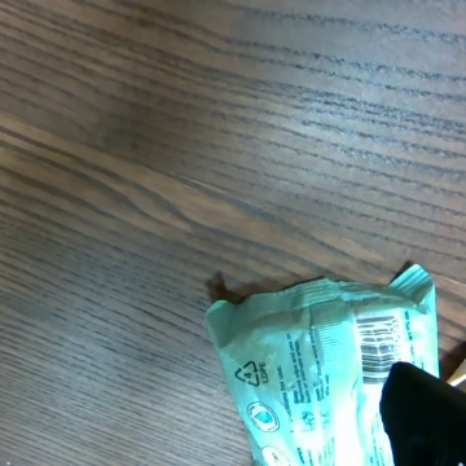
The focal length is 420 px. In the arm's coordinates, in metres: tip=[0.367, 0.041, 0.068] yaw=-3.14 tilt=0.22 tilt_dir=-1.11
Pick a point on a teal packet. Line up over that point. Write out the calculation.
Teal packet: at (312, 341)
Where the gripper would land: (186, 271)
Offset right in the image ≈ 0.046 m
Offset up in the image ≈ -0.015 m
Image right, in the arm's axes = (cos(yaw), sin(yaw)) = (cos(-3.14), sin(-3.14)) = (-1.000, -0.002)
Image up, in the arm's axes = (-sin(yaw), cos(yaw)) = (0.002, -1.000)
Move = offset right * image right + offset up * image up = 0.046 * (-1.000, -0.002) + (-0.015) * (0.002, -1.000) = (-0.046, 0.015) m
New position = tip + move = (0.367, 0.041) + (-0.046, 0.015) = (0.321, 0.056) m
Distance to move = sqrt((-0.046)^2 + 0.015^2) = 0.048 m
Lined up before the move (within 0.02 m)? 0.048 >= 0.02, so no
